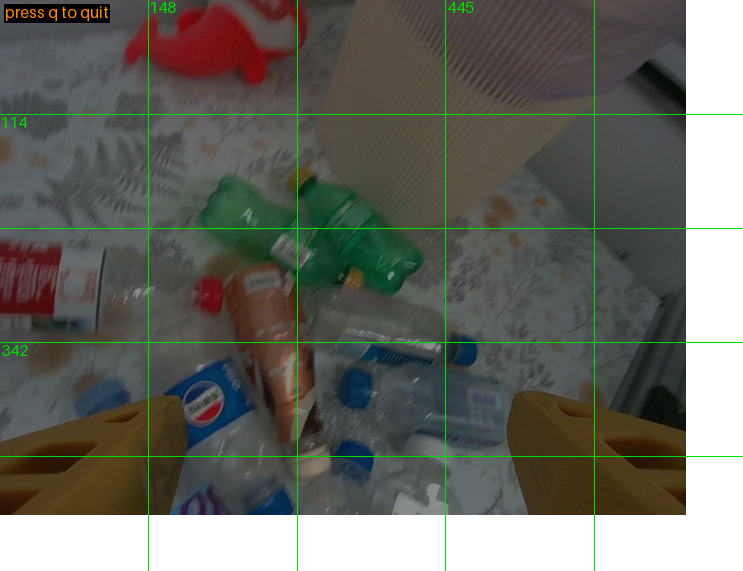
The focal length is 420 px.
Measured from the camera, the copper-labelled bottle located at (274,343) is 318mm away.
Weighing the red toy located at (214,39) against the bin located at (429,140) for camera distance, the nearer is the bin.
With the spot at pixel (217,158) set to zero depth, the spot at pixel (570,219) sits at 185mm.
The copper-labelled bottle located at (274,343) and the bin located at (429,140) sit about 227mm from each other.
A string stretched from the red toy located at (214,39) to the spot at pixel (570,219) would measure 558mm.
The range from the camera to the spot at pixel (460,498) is 362mm.
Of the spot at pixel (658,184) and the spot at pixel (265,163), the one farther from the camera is the spot at pixel (658,184).
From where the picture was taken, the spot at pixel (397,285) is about 418mm away.
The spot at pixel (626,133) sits 673mm from the camera.
